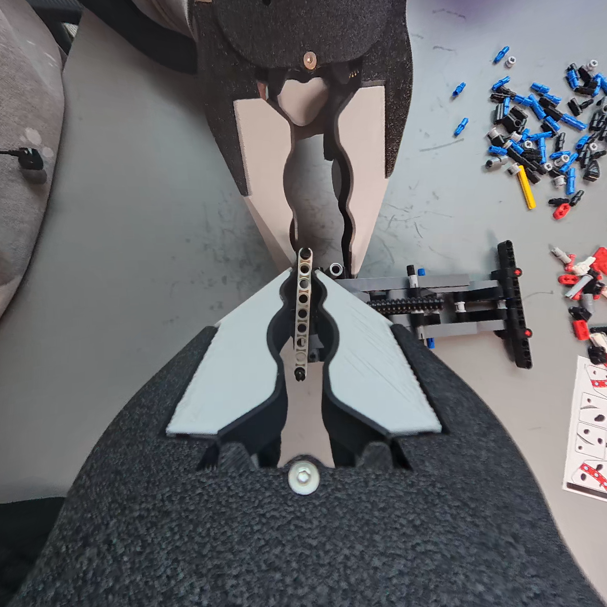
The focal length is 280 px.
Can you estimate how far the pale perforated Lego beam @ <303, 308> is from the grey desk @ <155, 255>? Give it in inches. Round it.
about 5in
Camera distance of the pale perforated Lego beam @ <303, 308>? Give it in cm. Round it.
about 14cm
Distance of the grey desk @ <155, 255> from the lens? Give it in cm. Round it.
about 21cm
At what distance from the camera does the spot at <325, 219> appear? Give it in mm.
about 224mm
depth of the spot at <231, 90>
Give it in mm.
about 121mm
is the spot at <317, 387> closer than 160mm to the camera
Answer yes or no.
no
